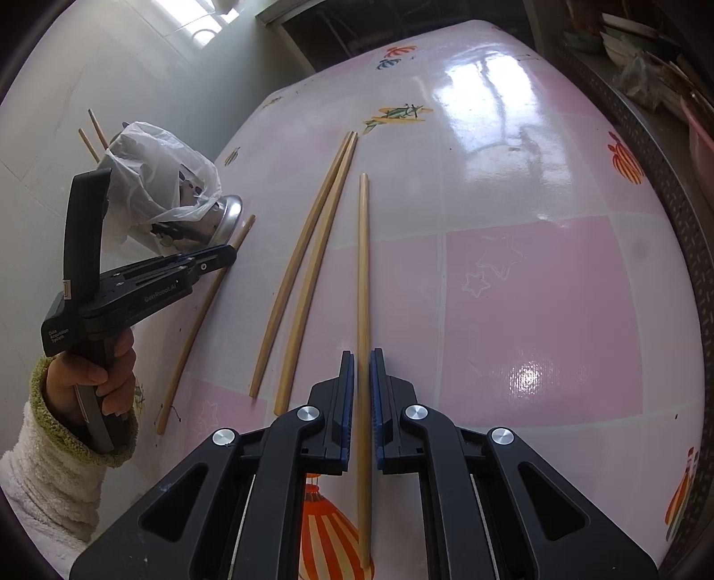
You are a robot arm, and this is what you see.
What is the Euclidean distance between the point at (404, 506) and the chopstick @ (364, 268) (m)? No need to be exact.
0.12
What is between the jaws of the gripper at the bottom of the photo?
a chopstick
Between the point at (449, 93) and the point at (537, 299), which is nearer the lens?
point at (537, 299)
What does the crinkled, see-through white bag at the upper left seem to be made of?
It seems to be made of thin plastic.
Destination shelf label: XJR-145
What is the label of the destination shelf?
The destination shelf label is XJR-145.
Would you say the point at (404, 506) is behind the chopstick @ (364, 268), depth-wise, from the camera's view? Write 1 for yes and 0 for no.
0
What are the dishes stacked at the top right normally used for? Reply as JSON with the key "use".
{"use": "holding or serving food"}
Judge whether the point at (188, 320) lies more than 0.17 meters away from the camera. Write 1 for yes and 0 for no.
1
